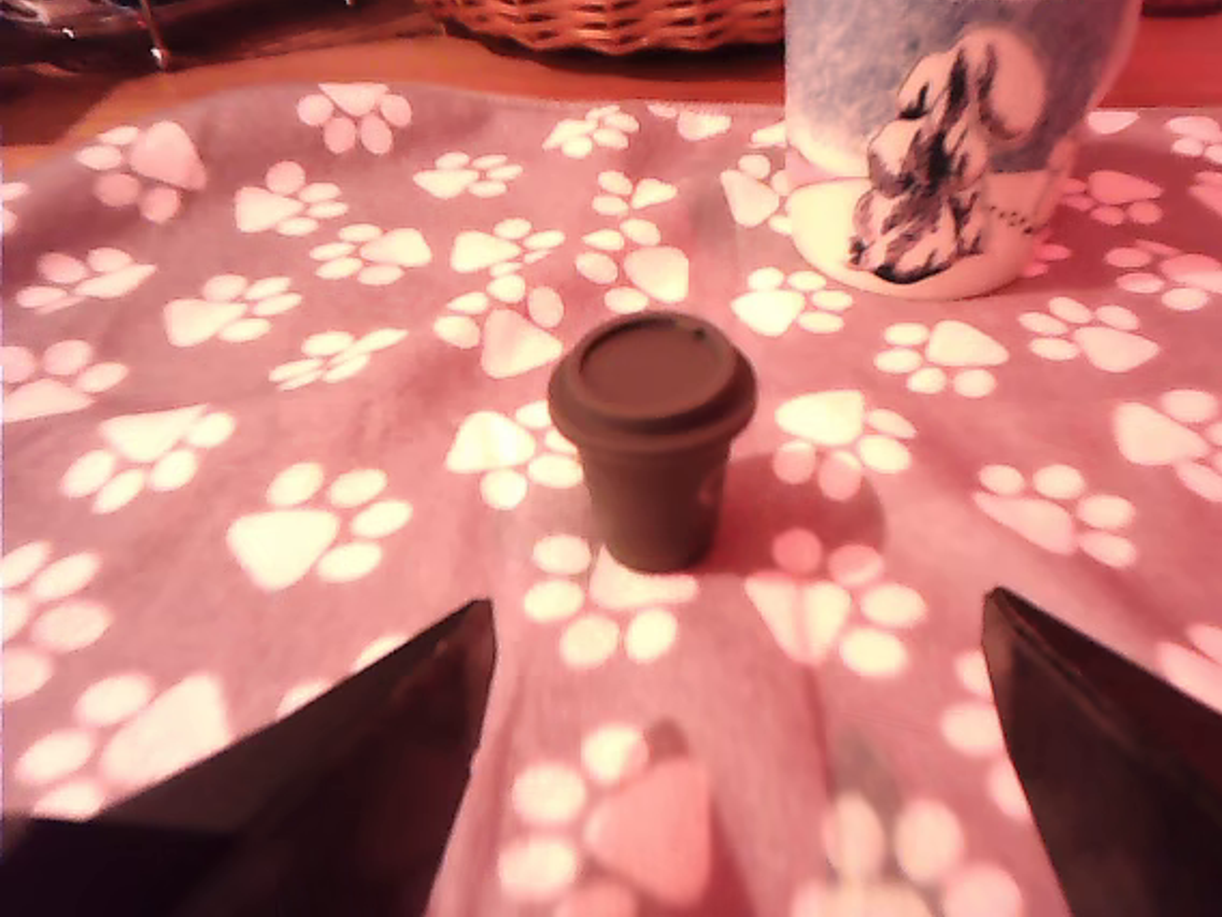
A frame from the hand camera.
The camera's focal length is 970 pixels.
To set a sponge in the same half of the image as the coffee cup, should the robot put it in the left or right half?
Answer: right
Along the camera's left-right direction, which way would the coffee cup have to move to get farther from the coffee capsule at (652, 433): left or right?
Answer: right
